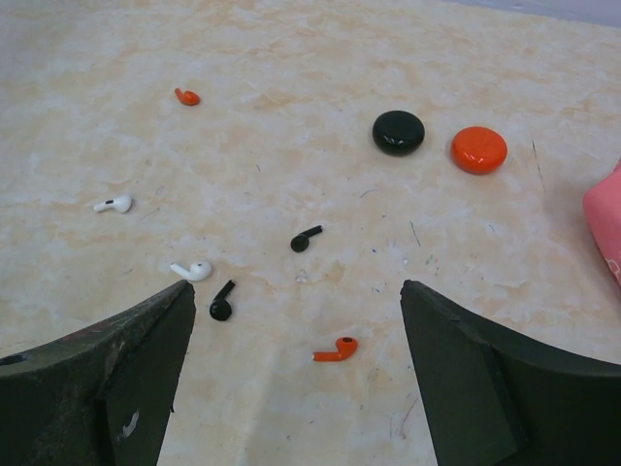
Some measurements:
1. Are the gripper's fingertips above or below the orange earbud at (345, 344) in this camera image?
above
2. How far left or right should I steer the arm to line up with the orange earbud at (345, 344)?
right: 1.1 in
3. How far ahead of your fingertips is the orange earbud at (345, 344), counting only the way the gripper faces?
roughly 1.2 in
